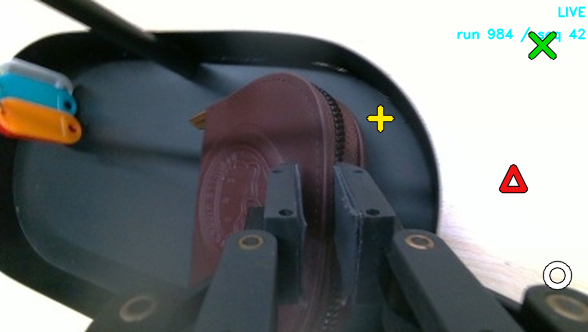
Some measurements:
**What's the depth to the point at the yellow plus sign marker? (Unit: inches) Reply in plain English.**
Estimated at 6 inches.

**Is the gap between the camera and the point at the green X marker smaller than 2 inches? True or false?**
False.

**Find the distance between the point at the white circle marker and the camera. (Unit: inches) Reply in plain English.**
Depth: 5 inches.

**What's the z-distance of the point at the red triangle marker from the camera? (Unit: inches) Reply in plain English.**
The depth is 5 inches.

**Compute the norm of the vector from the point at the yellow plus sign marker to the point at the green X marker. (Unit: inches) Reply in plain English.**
I'd say 3 inches.

